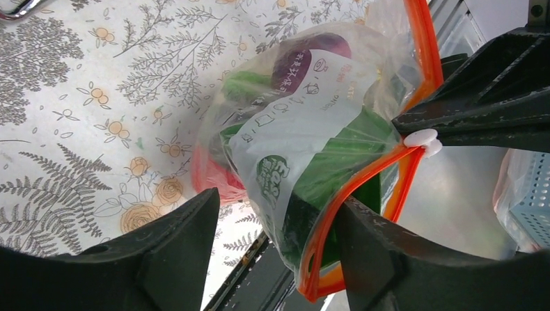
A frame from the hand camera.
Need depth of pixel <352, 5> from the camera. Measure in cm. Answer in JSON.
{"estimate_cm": 45.2}
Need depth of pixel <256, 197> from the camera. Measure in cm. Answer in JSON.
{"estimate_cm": 14.8}
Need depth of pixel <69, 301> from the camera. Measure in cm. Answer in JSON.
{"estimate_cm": 3.9}
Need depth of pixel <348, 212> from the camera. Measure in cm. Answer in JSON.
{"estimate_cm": 11.0}
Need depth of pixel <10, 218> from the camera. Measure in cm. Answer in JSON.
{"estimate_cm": 25.5}
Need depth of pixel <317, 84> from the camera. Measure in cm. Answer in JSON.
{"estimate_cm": 16.9}
